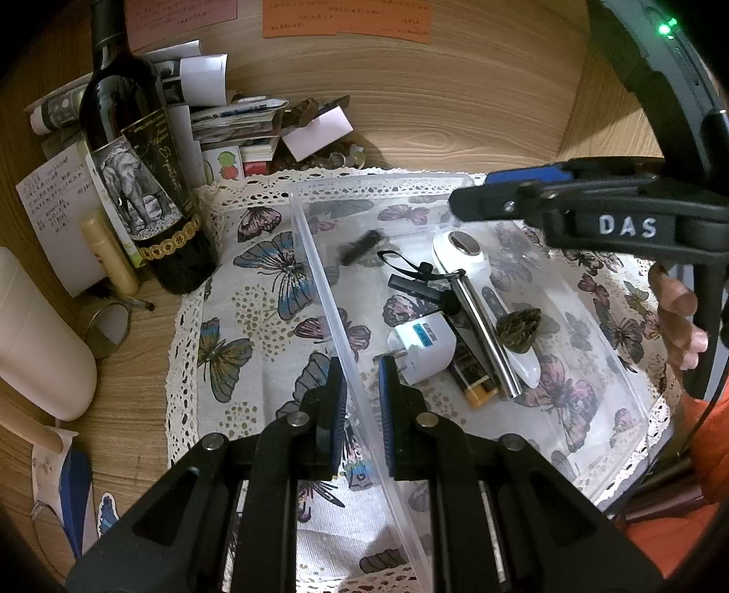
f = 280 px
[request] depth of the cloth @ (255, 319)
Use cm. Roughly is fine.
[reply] roughly 21cm
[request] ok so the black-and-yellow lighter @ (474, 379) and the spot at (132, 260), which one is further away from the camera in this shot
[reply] the spot at (132, 260)
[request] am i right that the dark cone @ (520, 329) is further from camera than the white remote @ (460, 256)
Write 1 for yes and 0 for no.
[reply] 0
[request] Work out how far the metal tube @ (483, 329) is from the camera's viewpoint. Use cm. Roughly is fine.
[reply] roughly 19cm
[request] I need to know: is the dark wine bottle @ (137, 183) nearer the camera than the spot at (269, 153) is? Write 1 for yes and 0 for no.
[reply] 1
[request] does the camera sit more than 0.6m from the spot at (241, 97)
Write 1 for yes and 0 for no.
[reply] 0
